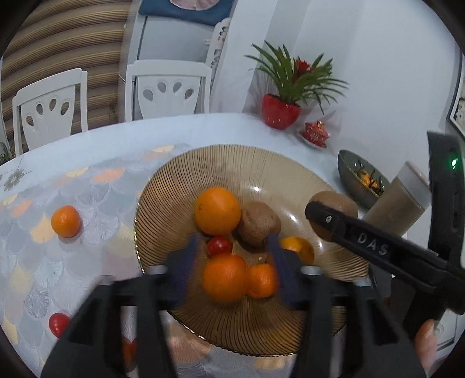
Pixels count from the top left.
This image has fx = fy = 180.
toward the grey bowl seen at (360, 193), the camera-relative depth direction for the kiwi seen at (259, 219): farther
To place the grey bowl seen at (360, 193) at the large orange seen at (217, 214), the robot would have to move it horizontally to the left in the image.
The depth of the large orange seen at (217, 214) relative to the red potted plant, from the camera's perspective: closer.
